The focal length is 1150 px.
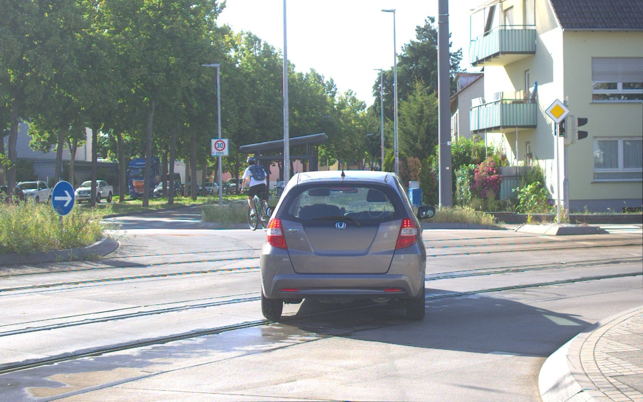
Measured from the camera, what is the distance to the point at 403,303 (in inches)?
427

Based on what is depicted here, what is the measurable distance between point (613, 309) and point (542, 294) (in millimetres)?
1198

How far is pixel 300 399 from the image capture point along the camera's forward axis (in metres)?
7.92

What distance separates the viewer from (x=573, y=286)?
586 inches

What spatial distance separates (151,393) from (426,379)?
6.71ft

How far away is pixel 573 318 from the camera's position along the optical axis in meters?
12.1

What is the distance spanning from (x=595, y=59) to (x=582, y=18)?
147cm

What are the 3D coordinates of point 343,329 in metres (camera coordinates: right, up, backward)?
(0.24, -1.29, -11.26)

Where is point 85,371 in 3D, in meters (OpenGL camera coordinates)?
(-1.82, -1.34, -8.90)

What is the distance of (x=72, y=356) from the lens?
9.65 metres

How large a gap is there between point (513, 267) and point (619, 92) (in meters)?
24.0

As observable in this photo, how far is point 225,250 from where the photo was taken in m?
21.1

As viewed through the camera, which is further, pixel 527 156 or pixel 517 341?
pixel 527 156

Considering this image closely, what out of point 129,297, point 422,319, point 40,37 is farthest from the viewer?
point 40,37

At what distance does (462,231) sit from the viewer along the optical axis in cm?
2778

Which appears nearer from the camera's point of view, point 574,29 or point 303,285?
point 303,285

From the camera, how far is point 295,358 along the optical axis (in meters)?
9.59

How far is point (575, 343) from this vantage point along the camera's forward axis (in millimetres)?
10421

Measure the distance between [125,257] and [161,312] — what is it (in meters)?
7.17

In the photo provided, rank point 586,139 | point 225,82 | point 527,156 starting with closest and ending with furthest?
point 586,139 → point 527,156 → point 225,82

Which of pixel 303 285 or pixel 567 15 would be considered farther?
pixel 567 15

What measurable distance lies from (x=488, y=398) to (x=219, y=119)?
2497 inches

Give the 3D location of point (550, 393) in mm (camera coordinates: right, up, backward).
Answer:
(1618, -1366, -8050)
